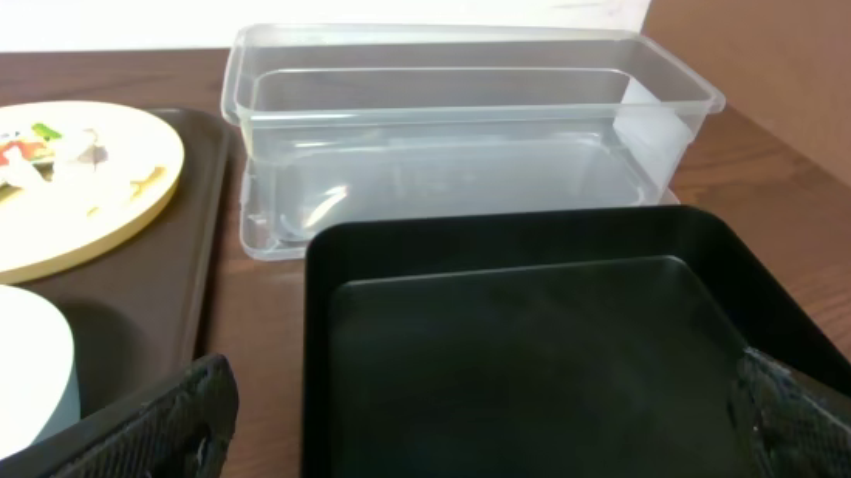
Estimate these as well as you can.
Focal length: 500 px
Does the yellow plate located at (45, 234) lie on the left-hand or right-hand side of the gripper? left
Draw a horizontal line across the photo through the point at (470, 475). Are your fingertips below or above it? Above.
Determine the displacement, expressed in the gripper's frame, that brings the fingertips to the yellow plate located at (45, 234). Left: 260 mm, down: 65 mm, forward: 196 mm.
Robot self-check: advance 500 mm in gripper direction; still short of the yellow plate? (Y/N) N.
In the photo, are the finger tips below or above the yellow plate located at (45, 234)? Below.
